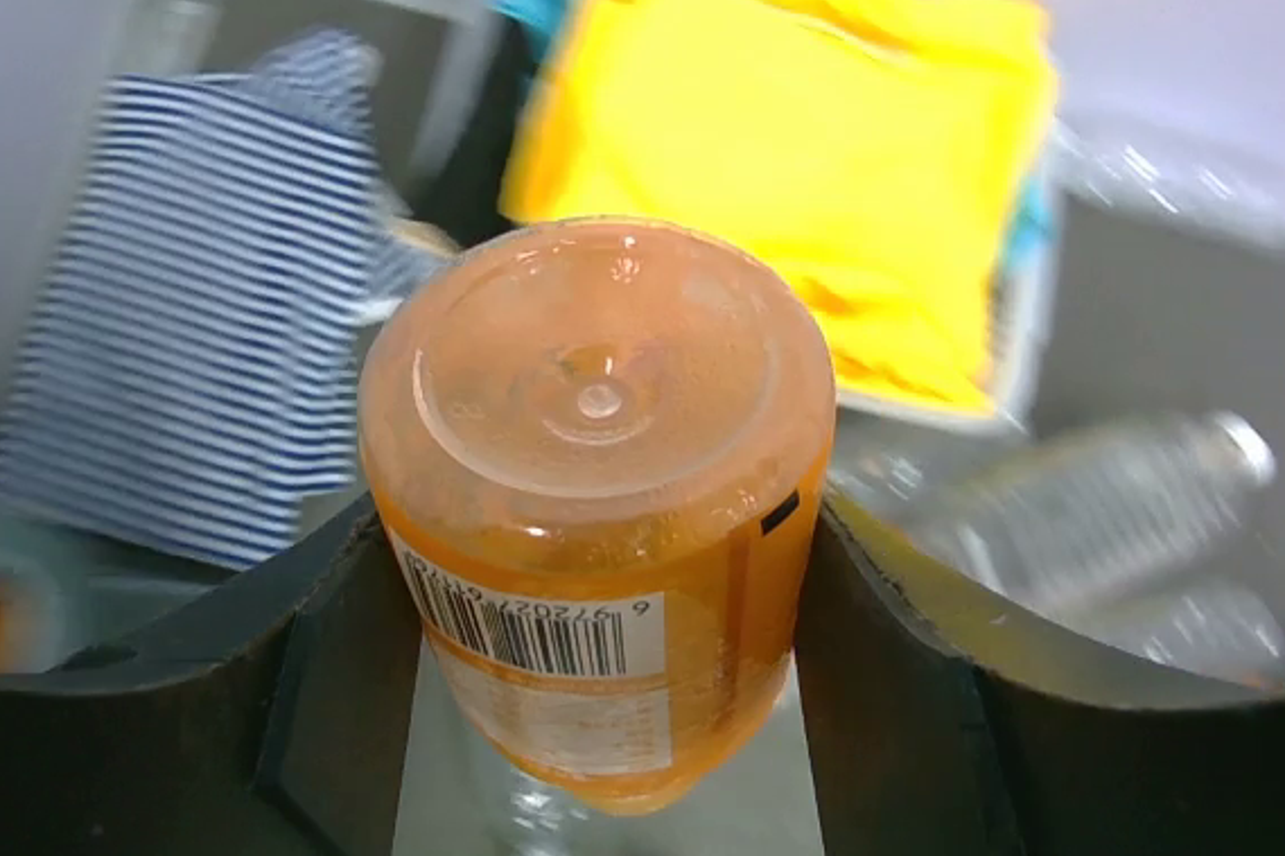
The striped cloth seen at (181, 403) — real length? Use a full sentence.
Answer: End to end, the striped cloth seen at (181, 403) spans about 13.3 inches.
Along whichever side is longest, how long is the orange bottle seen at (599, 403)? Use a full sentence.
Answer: At its longest, the orange bottle seen at (599, 403) measures roughly 3.3 inches.
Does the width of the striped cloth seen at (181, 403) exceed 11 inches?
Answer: No.
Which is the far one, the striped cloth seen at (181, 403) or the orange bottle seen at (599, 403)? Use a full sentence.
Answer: From the camera's viewpoint, the farther of the striped cloth seen at (181, 403) and the orange bottle seen at (599, 403) is the striped cloth.
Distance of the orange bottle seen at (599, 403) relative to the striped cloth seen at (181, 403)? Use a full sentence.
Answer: The striped cloth seen at (181, 403) and the orange bottle seen at (599, 403) are 19.3 inches apart.
